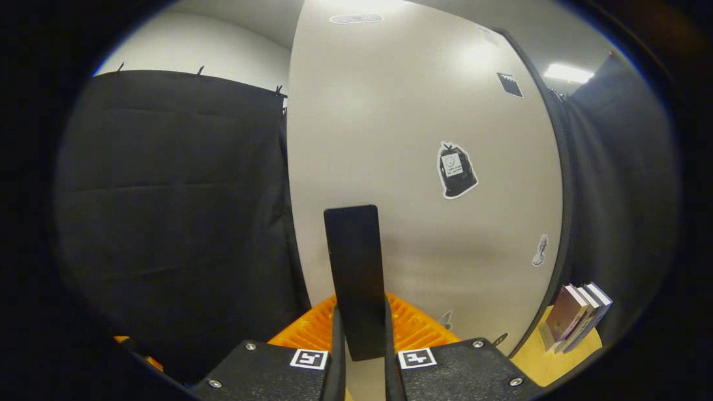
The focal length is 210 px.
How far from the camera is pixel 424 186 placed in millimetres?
153

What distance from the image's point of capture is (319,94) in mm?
155

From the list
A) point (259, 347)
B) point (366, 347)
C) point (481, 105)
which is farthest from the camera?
point (481, 105)

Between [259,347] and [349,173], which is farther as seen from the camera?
[349,173]

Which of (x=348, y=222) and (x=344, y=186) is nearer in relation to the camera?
(x=348, y=222)

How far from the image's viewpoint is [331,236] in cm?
11.2

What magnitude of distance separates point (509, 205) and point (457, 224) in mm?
55

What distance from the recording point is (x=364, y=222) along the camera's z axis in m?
0.113

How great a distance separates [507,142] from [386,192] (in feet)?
0.402

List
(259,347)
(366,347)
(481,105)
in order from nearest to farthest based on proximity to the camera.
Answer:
(259,347) → (366,347) → (481,105)

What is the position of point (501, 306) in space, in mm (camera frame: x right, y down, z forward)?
(149, 124, 149)

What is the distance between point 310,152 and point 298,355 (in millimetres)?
149

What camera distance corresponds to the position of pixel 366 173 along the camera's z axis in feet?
0.504

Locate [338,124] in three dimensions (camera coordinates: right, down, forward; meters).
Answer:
(-0.014, -0.067, 0.154)

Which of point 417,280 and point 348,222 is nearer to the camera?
point 348,222

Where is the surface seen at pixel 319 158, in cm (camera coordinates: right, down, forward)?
(-2.9, -3.7, 15.5)

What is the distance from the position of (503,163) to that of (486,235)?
0.072 meters

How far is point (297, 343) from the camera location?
0.248ft

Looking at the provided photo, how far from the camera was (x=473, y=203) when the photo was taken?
15.1cm

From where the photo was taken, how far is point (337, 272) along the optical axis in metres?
0.111

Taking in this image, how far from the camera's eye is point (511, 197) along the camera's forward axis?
0.145m

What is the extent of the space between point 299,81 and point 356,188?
125mm

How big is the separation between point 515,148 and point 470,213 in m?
0.082
